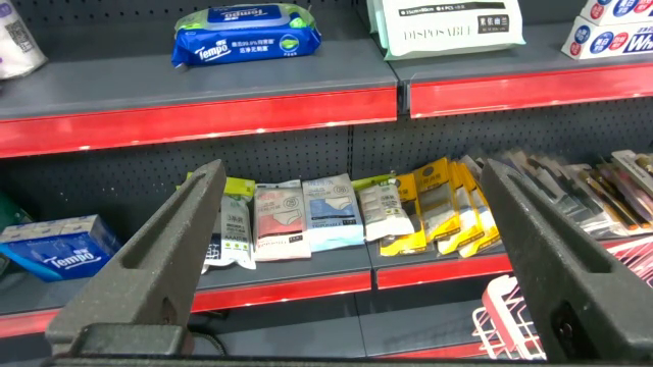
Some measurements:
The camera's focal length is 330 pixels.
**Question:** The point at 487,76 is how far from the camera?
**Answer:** 15.5 inches

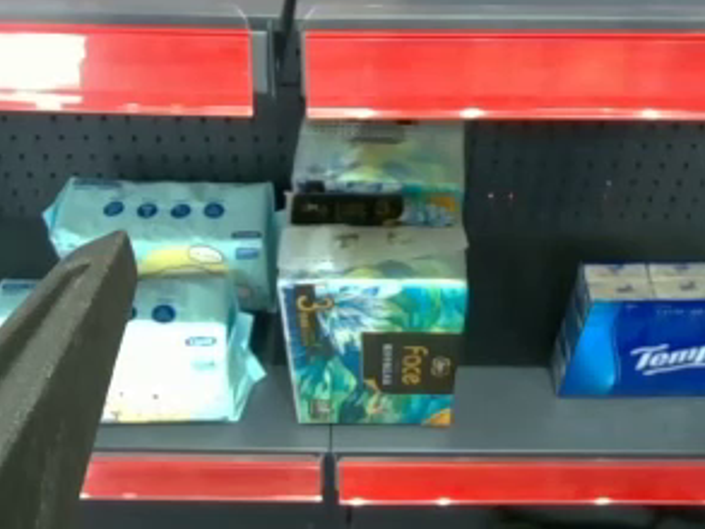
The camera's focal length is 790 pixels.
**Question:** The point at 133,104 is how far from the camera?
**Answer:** 14.9 inches

